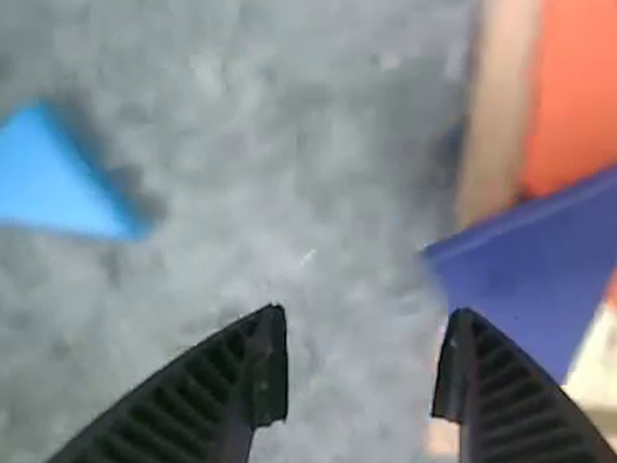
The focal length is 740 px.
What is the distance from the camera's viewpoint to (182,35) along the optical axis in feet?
0.49

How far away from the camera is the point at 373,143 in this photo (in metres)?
0.15

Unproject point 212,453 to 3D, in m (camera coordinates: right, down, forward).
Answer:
(-0.012, 0.028, 0.096)

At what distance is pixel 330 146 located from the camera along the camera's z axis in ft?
0.50

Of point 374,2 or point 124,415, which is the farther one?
point 374,2

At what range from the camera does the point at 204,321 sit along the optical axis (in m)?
0.17

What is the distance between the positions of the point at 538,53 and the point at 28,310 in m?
0.12

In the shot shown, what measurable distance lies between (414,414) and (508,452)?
7.7 centimetres

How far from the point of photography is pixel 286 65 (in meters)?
0.15

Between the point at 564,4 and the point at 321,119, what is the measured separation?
0.05 metres

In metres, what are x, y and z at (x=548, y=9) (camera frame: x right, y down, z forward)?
(0.043, -0.040, 0.132)

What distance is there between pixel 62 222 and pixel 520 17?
0.320 ft

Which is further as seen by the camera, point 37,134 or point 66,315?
point 66,315

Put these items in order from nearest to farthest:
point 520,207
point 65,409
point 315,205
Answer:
1. point 520,207
2. point 315,205
3. point 65,409

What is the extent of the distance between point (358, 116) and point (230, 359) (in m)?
0.06

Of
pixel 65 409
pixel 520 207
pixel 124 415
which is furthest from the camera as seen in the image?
pixel 65 409

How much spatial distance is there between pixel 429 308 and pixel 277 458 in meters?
0.05

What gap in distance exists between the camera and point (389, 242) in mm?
158

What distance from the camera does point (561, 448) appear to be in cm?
9.3

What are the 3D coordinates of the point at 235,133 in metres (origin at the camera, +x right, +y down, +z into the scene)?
(-0.015, -0.020, 0.154)

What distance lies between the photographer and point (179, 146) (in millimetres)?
157

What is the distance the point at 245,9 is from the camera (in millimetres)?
146
